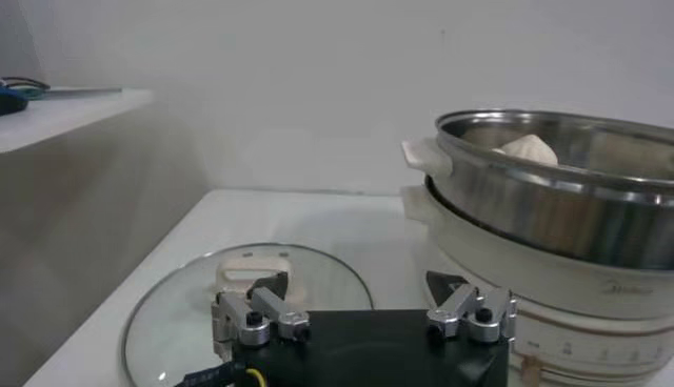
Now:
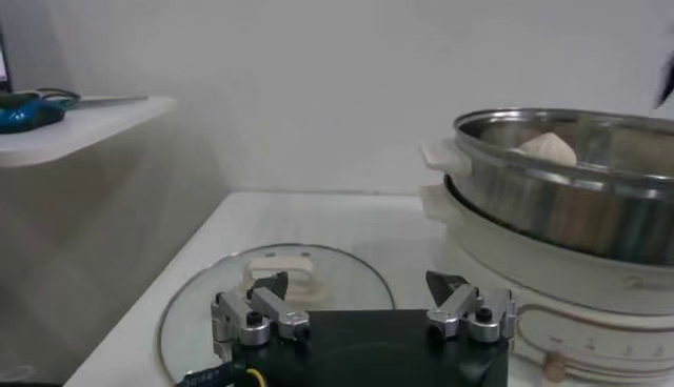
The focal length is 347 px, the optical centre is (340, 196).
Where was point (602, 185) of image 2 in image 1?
[582, 187]
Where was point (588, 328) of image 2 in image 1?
[565, 332]
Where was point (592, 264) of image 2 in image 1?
[571, 267]
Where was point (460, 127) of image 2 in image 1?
[442, 127]
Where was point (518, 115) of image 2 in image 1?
[501, 116]
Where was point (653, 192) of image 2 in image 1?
[631, 195]
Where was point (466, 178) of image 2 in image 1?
[446, 177]
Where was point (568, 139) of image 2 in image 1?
[549, 141]
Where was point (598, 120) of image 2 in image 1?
[580, 123]
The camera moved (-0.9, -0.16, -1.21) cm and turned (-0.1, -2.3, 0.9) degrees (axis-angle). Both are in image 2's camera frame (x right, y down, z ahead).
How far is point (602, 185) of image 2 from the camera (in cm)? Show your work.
In image 1: (582, 187)
Lens distortion: small
With the camera's turn undone = (582, 187) rotated by (0.1, 2.3, -0.9) degrees = (603, 182)
Parallax in y = 182 − 185 = -3 px, too small to triangulate
Depth ≈ 25.9 cm
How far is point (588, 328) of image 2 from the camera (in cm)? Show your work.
In image 1: (565, 332)
Lens distortion: small
With the camera's turn undone = (565, 332) rotated by (0.1, 2.3, -0.9) degrees = (587, 331)
Parallax in y = 331 − 328 = 3 px, too small to triangulate
Depth ≈ 30.4 cm
